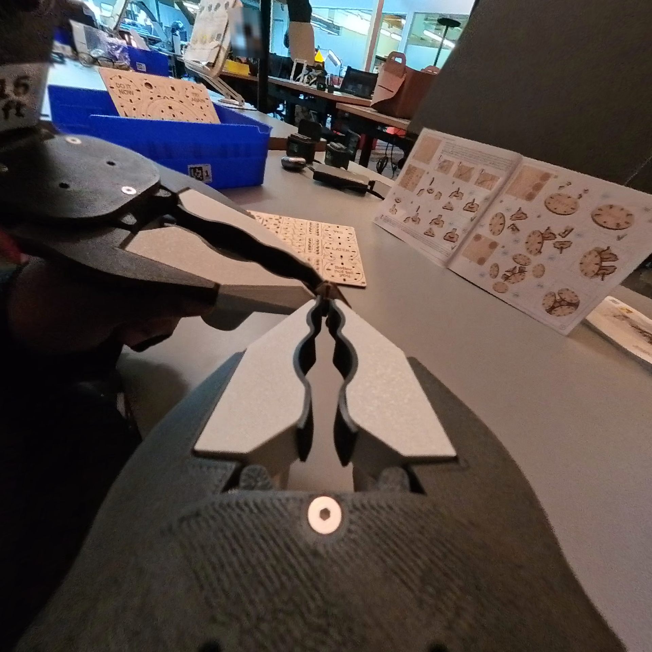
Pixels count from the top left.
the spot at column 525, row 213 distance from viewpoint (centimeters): 37.1
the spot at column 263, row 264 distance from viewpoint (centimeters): 16.1
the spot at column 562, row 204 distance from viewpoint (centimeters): 34.7
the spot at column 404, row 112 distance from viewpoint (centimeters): 199.2
